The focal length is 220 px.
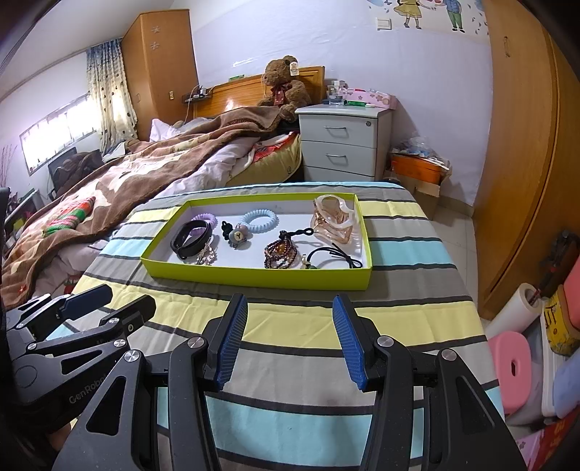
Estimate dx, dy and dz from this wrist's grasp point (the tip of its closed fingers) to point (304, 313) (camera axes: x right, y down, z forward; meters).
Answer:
(0.014, 0.031, 0.079)

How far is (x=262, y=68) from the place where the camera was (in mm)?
1355

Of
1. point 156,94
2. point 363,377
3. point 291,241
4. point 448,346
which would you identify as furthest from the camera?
point 156,94

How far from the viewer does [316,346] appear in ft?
0.590

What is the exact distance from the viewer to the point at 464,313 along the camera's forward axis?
0.565 feet

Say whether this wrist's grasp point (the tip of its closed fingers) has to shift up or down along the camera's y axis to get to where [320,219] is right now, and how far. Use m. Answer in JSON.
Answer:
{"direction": "up", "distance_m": 0.067}

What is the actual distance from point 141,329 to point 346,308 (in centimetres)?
22.7

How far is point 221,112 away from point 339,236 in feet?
6.603

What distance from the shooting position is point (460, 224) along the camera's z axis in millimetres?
1051

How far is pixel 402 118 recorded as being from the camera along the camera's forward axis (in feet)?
3.485

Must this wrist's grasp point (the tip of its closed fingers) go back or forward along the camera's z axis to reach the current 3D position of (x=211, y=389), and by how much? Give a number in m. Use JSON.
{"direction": "back", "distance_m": 0.066}

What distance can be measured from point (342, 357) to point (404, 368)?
0.122m

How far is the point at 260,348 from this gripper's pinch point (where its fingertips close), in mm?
83

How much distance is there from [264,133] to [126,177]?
710mm

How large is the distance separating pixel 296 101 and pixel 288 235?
1.093 metres

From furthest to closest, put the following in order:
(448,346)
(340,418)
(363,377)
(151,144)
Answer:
(151,144) → (448,346) → (340,418) → (363,377)

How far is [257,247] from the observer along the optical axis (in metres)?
0.287

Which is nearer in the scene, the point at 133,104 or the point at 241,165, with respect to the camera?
the point at 241,165

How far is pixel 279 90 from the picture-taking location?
1076 mm

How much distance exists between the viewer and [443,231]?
1023mm

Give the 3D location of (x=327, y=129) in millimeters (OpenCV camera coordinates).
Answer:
(184, -531, 938)

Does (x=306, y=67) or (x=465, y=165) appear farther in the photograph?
(x=306, y=67)

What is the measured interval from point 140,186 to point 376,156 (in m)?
1.001

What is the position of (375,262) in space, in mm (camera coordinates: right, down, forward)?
(102, 22, 248)

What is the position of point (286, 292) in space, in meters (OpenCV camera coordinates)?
(-0.002, 0.051, 0.230)

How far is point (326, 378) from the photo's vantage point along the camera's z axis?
156 mm

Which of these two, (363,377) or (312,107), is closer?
(363,377)
